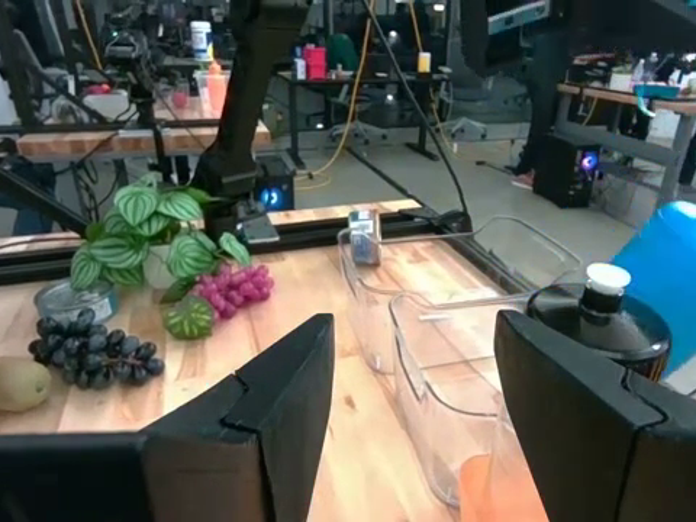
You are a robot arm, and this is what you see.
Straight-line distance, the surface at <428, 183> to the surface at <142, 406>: 143.0 inches.
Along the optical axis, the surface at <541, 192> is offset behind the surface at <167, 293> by 119.5 inches.
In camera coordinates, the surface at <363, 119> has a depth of 198.6 inches.
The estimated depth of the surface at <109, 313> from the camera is 23.4 inches.
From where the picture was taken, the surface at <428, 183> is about 153.6 inches away.
